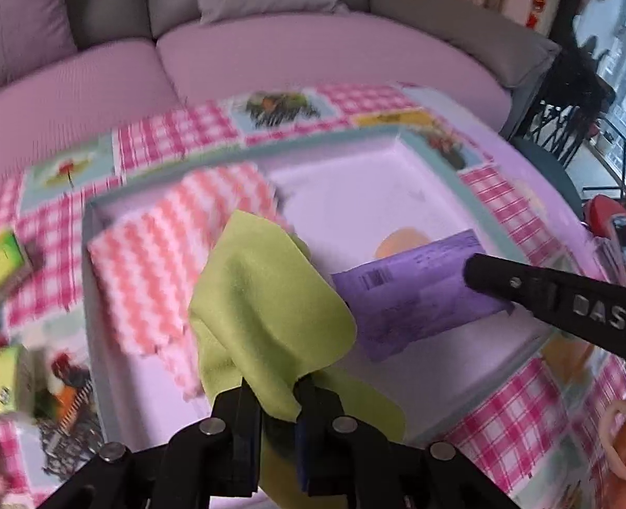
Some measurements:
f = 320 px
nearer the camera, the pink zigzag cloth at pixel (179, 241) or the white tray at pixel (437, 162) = pink zigzag cloth
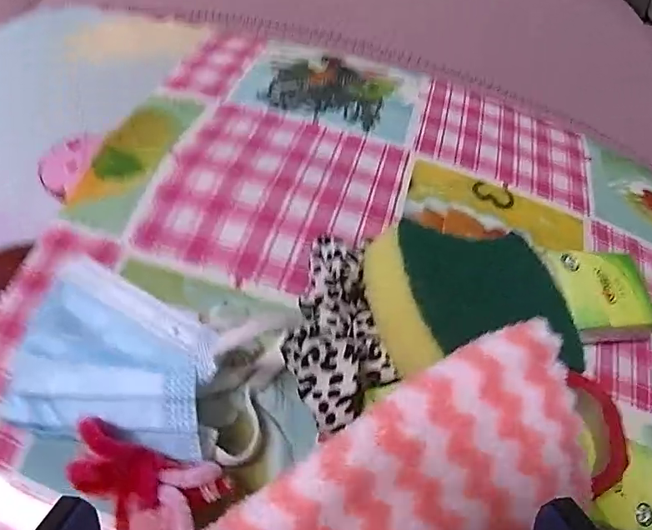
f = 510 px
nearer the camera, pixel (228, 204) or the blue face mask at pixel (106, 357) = blue face mask at pixel (106, 357)
